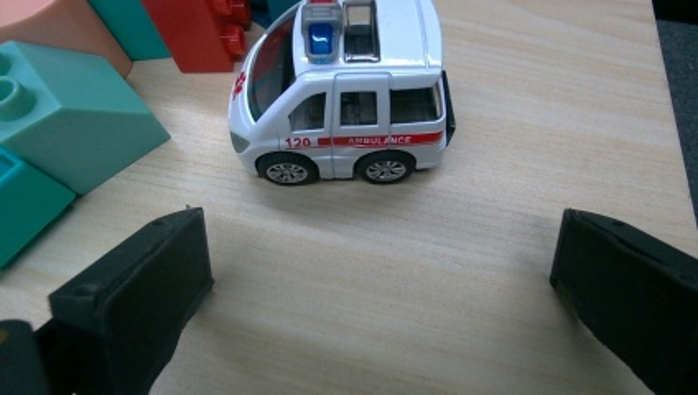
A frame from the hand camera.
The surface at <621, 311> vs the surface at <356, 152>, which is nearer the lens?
That's the surface at <621, 311>.
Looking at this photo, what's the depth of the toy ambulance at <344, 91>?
Its depth is about 81 mm.
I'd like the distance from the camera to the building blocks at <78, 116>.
Maybe 91 mm.
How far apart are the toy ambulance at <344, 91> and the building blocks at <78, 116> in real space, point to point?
The distance is about 69 mm.
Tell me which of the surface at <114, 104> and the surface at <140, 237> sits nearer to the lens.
The surface at <140, 237> is the nearer one.
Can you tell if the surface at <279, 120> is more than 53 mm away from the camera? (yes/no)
Yes.
